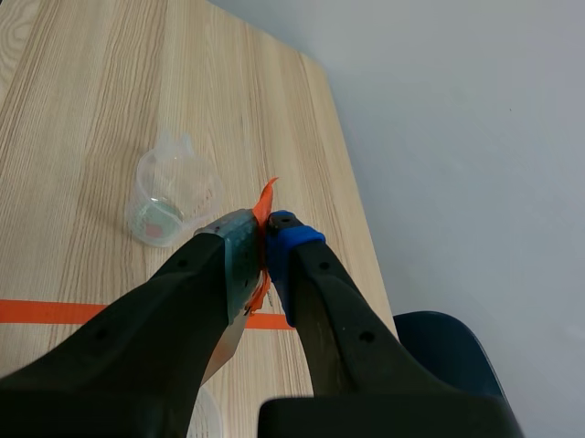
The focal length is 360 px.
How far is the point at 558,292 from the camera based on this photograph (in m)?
1.074

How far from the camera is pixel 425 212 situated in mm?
1052

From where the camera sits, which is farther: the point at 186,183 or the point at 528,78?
the point at 528,78

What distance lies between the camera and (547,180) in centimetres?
87.9

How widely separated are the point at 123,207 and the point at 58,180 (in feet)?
0.236

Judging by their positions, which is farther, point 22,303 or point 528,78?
point 528,78

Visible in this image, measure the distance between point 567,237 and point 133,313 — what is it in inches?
46.02

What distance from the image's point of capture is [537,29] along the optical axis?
0.708 m

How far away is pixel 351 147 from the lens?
100.6 cm

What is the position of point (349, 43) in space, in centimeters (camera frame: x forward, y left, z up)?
(84.1, -12.2, 41.0)

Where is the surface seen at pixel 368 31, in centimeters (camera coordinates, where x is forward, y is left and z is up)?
(81.0, -16.2, 42.3)

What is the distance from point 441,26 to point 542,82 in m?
0.250

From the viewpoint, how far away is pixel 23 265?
12.95 inches

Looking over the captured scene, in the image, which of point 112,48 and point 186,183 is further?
point 112,48

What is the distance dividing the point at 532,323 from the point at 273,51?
3.852ft

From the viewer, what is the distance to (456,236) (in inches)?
42.05

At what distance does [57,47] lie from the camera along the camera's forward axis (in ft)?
1.535

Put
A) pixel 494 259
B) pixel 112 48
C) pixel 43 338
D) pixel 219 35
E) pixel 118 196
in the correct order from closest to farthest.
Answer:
pixel 43 338 → pixel 118 196 → pixel 112 48 → pixel 219 35 → pixel 494 259

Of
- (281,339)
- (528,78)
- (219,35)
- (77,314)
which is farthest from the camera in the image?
(528,78)

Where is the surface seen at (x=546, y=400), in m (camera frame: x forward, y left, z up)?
(1.386, -0.975, -0.723)

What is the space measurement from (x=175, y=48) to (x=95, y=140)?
0.858ft

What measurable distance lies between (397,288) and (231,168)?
3.062 ft

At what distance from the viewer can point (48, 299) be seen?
0.327 metres
